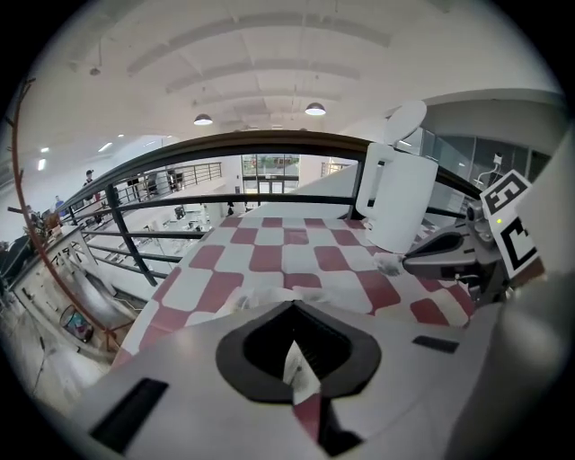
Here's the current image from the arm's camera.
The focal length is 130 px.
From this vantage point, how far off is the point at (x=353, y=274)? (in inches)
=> From the lens, the point at (x=353, y=274) is about 9.3 in away.
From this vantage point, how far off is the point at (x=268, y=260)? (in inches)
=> From the lens, the point at (x=268, y=260) is about 10.5 in away.
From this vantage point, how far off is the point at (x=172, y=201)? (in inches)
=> From the lens, the point at (x=172, y=201) is about 19.4 in away.
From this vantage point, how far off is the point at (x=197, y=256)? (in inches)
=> From the lens, the point at (x=197, y=256) is about 10.4 in away.
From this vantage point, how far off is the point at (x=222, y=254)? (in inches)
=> From the lens, the point at (x=222, y=254) is about 10.8 in away.
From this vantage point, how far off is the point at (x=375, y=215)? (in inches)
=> From the lens, the point at (x=375, y=215) is about 12.0 in away.
